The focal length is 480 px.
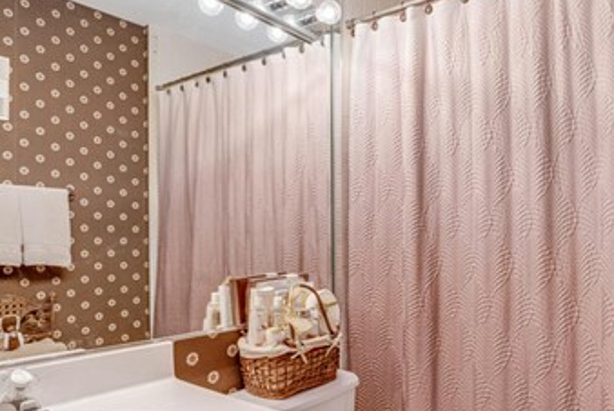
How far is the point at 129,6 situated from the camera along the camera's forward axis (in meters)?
1.43

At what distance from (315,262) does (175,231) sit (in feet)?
1.81

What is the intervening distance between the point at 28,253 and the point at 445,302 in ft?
3.84

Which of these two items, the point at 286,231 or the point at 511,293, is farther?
the point at 286,231

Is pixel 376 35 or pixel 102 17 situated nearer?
pixel 102 17

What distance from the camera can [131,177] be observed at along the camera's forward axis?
4.55ft

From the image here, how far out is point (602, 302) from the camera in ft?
4.00

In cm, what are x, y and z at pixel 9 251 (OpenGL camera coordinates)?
(-65, -11, -118)

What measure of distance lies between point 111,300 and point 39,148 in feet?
1.32

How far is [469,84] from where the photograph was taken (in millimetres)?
1544

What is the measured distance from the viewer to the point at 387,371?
5.41ft

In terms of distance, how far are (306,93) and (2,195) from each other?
1041mm

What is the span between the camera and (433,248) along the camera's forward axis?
62.7 inches

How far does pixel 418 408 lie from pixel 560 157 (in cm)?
94

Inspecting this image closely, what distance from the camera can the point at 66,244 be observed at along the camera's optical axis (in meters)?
1.27

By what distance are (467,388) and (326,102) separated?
116 cm

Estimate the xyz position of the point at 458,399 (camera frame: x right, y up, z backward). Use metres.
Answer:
(0.51, -0.65, -1.49)

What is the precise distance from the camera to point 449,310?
5.02 ft

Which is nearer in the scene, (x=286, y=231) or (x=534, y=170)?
(x=534, y=170)

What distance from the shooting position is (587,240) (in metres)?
1.26

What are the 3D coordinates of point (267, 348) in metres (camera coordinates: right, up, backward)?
(-0.10, -0.42, -1.39)
